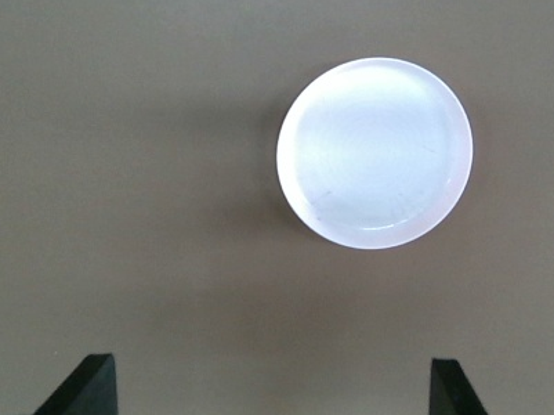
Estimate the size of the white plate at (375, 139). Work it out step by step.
Actual size ≈ 18.4 cm
Edges: (278, 153), (471, 153)
Apparent size = 471 − 278 = 193 px
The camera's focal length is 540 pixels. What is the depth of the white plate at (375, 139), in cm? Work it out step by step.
Depth = focal length × actual size / apparent size = 540 × 18.4 / 193 = 51.5 cm
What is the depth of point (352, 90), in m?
0.499
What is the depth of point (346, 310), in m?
0.570
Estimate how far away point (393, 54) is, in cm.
49.8
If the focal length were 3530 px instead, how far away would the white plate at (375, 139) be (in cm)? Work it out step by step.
Depth = focal length × actual size / apparent size = 3530 × 18.4 / 193 = 336.5 cm
